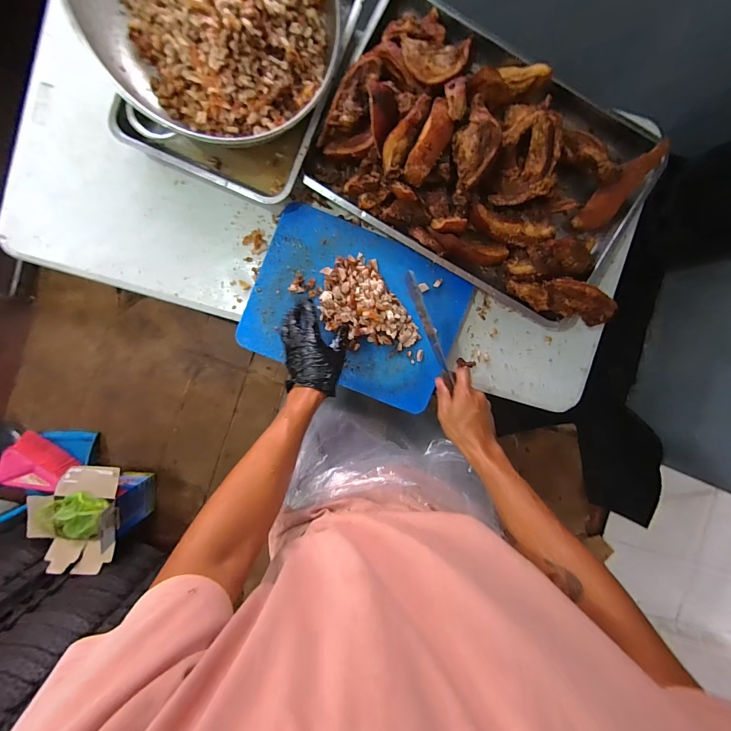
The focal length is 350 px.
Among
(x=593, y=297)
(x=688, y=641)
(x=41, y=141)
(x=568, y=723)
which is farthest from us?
(x=688, y=641)

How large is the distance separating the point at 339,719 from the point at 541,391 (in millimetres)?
642

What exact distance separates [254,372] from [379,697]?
1259mm

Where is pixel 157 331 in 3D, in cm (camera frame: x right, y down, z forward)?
(-77.6, -13.0, 133.2)

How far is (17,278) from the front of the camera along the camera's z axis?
133.1 cm

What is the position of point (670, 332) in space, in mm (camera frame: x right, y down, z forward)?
(1116, -121, 1268)

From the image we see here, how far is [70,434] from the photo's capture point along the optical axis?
142.0 cm

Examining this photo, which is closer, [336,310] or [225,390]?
[336,310]

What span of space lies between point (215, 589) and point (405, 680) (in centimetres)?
16.6

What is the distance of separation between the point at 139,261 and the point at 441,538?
721 millimetres

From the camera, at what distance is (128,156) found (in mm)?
672

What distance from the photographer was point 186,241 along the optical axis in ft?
2.266

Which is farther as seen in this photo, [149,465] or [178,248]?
[149,465]

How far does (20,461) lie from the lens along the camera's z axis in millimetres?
1328

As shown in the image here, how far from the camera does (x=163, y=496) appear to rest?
56.62 inches

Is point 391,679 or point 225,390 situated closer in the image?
point 391,679

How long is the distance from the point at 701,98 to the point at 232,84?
1.204 metres

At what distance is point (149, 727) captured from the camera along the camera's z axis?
18.5 cm

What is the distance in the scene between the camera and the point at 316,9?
59.8 cm

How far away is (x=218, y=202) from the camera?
0.678 meters

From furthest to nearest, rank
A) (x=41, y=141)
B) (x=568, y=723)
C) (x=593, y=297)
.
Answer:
(x=41, y=141) → (x=593, y=297) → (x=568, y=723)

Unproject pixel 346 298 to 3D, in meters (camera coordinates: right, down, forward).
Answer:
(-0.034, -0.127, 0.665)

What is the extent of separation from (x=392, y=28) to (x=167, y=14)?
0.365 meters
